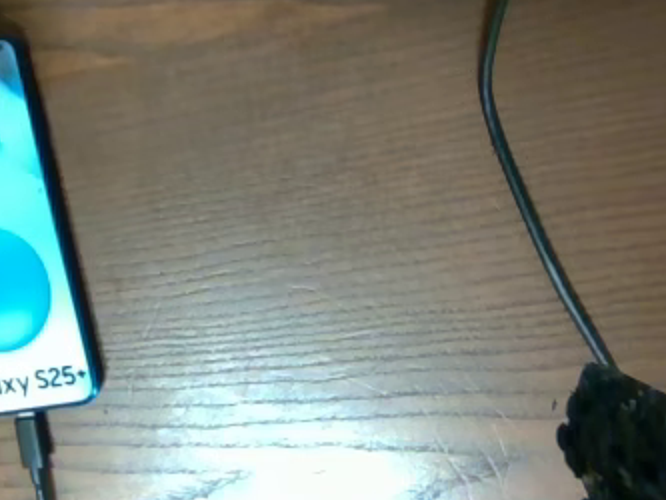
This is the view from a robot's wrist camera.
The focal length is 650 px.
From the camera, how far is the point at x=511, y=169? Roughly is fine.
26 cm
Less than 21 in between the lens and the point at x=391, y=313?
Yes
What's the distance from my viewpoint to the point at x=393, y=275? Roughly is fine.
27 cm
